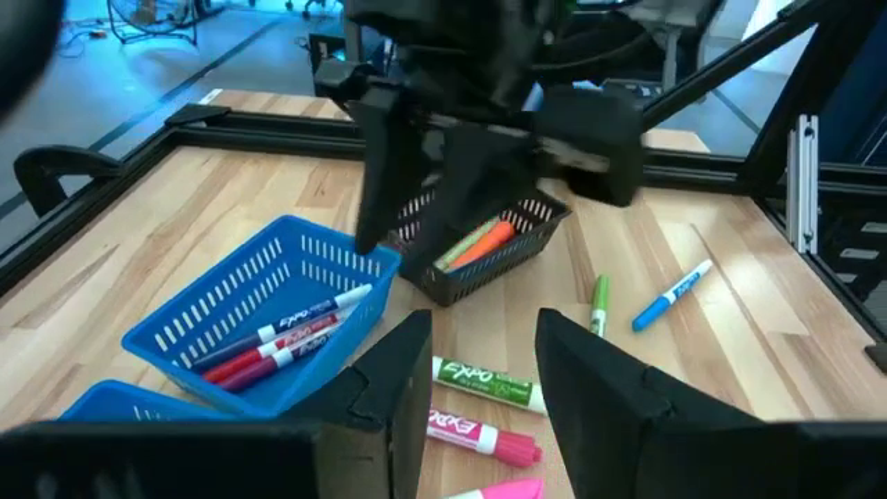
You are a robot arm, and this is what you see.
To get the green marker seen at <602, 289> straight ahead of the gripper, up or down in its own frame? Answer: down
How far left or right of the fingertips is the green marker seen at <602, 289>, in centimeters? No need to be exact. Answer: right by 13 centimeters
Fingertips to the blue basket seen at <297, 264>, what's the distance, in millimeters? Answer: 306 millimeters
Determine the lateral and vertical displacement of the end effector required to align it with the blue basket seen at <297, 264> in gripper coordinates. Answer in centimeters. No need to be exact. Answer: left by 14 centimeters, down by 8 centimeters
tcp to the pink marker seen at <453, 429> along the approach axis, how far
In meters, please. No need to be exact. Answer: 0.13 meters
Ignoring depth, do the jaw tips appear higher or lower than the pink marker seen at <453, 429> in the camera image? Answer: higher
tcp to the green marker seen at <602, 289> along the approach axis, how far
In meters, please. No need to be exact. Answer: 0.26 meters
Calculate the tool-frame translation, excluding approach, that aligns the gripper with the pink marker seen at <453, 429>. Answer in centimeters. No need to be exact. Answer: left by 1 centimeter, down by 14 centimeters
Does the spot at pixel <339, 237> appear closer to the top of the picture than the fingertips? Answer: yes
